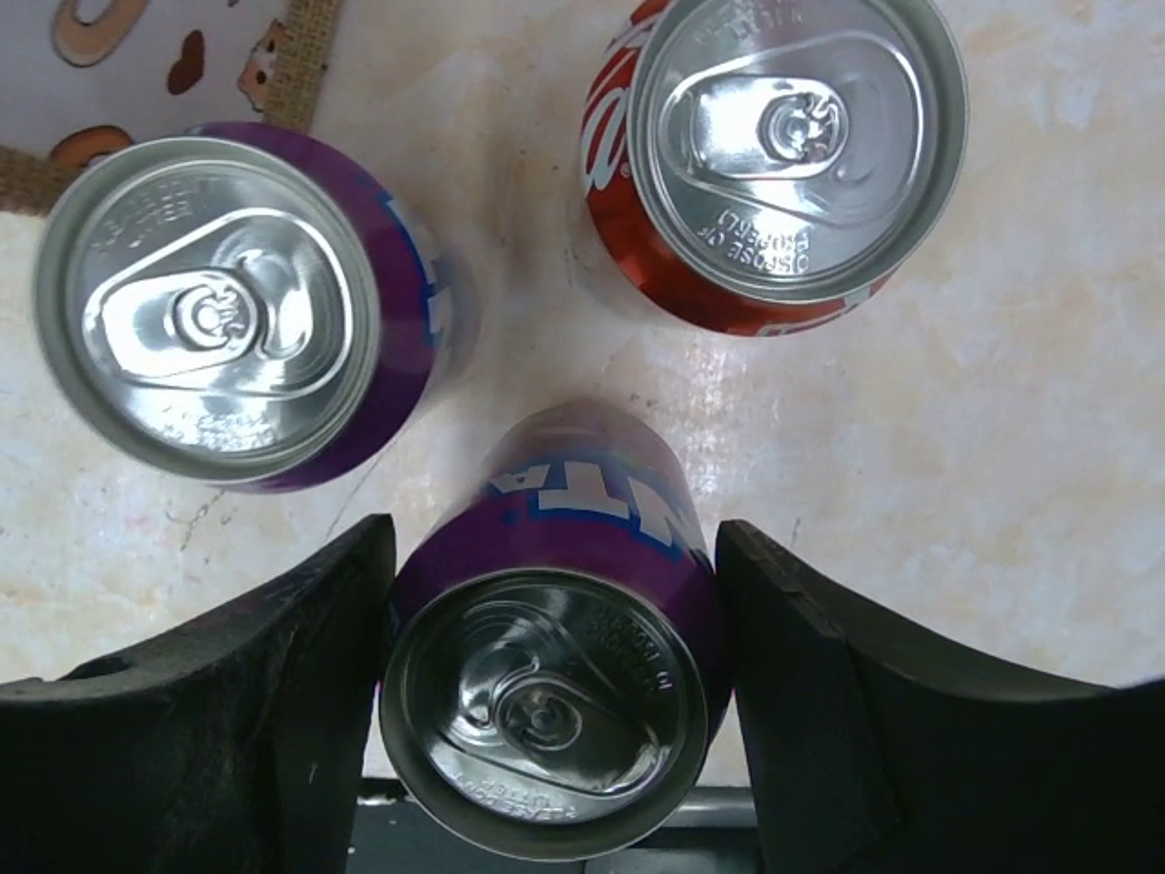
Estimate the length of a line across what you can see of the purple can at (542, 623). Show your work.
True span ≈ 5.9 cm
Endpoints: (431, 534), (705, 754)
Apparent span = √((705 - 431)² + (754 - 534)²) = 351 px
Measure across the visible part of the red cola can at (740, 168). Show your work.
True span ≈ 6.2 cm
Endpoints: (583, 168), (960, 168)
Apparent span = 960 - 583 = 377 px
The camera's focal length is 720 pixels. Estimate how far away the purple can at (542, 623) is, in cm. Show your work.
Depth = focal length × true span / apparent span = 720 × 5.9 / 351 = 12.1 cm
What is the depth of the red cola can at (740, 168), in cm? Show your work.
Depth = focal length × true span / apparent span = 720 × 6.2 / 377 = 11.8 cm
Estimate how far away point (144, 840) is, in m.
0.065
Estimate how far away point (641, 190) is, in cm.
11.2
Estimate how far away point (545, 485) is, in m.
0.133
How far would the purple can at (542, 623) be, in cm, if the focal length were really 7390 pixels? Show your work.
Depth = focal length × true span / apparent span = 7390 × 5.9 / 351 = 124.2 cm
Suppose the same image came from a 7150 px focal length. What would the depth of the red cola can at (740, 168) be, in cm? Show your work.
Depth = focal length × true span / apparent span = 7150 × 6.2 / 377 = 117.6 cm
